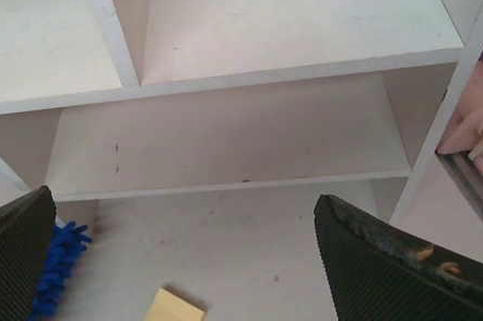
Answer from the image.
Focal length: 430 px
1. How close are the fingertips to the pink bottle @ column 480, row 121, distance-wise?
40.2 centimeters
